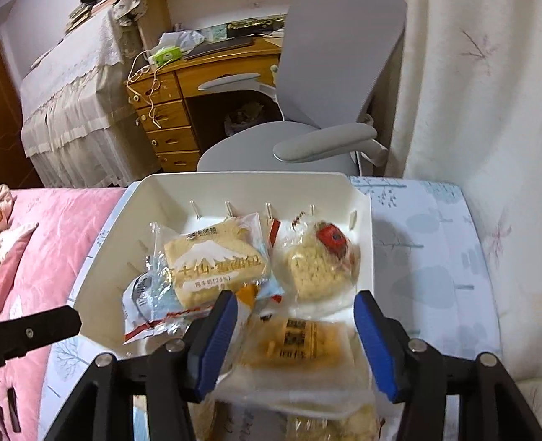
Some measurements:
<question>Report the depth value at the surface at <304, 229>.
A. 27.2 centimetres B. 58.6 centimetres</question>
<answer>A. 27.2 centimetres</answer>
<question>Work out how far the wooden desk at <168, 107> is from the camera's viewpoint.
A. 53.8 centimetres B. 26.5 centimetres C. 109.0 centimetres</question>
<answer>C. 109.0 centimetres</answer>
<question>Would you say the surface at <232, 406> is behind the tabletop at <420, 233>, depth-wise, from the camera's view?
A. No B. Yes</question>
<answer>A. No</answer>
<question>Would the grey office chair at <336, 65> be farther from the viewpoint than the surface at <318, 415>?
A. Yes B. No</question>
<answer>A. Yes</answer>
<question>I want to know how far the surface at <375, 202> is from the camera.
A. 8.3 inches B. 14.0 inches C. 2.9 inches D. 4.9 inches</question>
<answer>B. 14.0 inches</answer>
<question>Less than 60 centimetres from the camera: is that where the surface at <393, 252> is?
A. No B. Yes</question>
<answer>B. Yes</answer>
